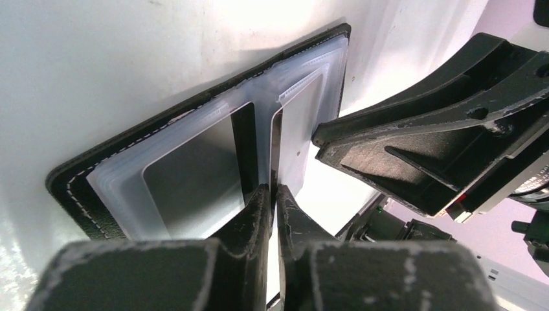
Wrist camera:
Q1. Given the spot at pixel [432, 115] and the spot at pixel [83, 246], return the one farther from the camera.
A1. The spot at pixel [432, 115].

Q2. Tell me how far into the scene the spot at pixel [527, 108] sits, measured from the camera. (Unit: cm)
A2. 13.9 cm.

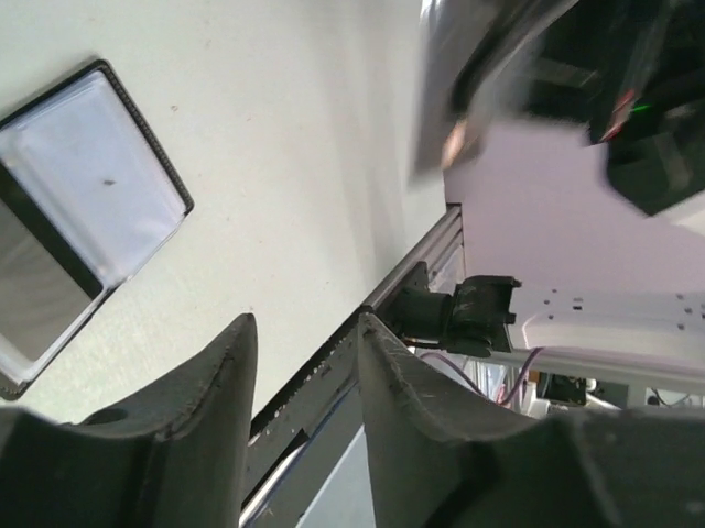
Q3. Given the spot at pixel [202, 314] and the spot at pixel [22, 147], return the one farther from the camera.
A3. The spot at pixel [202, 314].

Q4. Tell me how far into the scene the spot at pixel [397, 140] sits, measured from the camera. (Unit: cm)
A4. 62.3 cm.

